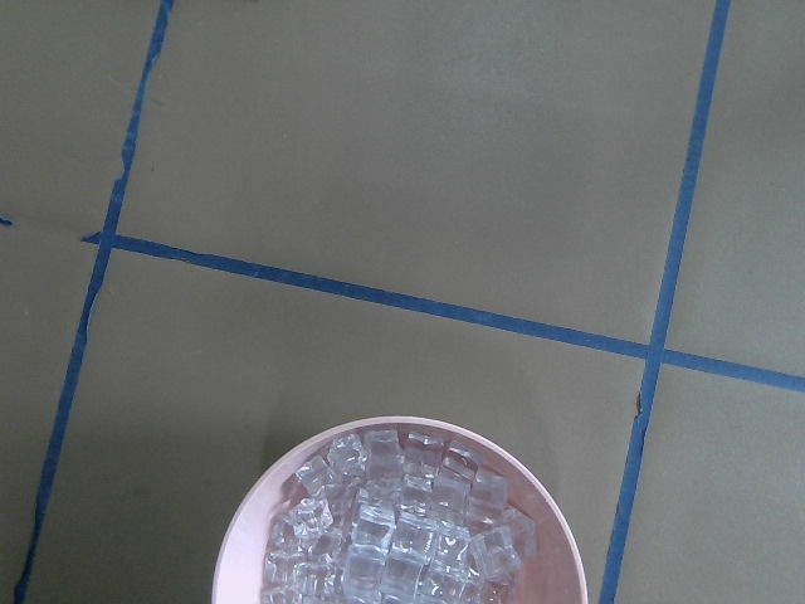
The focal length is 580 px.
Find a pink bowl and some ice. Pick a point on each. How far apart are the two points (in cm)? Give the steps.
Pink bowl: at (551, 578), depth: about 34.1 cm
Ice: at (404, 569), depth: about 35.2 cm
Gap in the image plane: about 8.6 cm
Depth gap = 35.2 - 34.1 = 1.1 cm
Distance = sqrt(gap in the image plane^2 + depth gap^2) = sqrt(8.6^2 + 1.1^2) = 8.7 cm
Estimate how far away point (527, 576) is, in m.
0.36
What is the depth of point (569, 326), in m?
0.41
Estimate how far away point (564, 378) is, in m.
0.41
